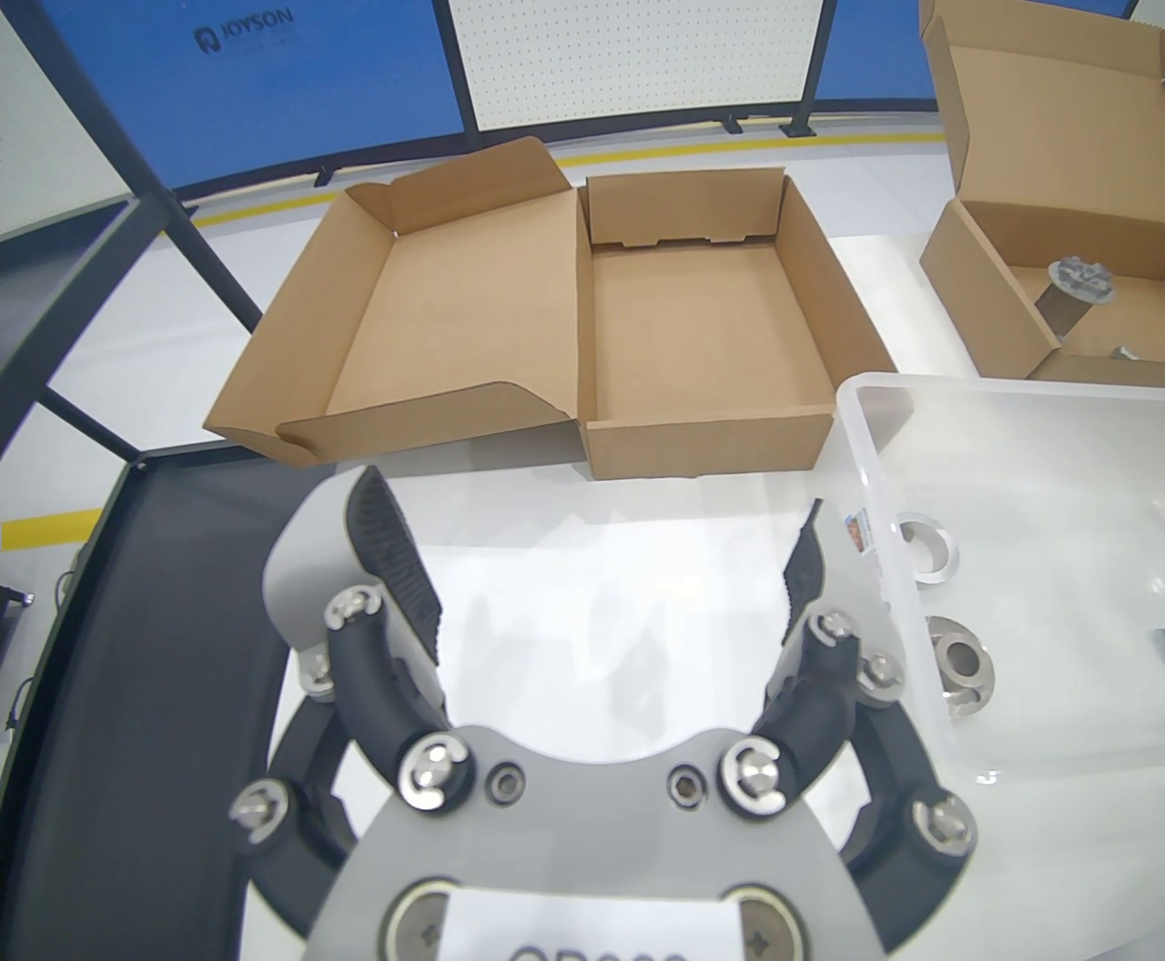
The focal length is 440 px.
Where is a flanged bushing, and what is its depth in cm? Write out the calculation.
Pixel: (960, 661)
Endpoints: (953, 621), (976, 711)
Apparent size = √((976 − 953)² + (711 − 621)²) = 93 px
Real size ≈ 5.1 cm
Distance = focal length × real size ÷ apparent size = 440 × 5.1 ÷ 93 = 24.1 cm
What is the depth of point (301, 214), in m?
1.491
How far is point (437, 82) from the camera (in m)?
1.285
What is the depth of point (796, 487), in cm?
30.9
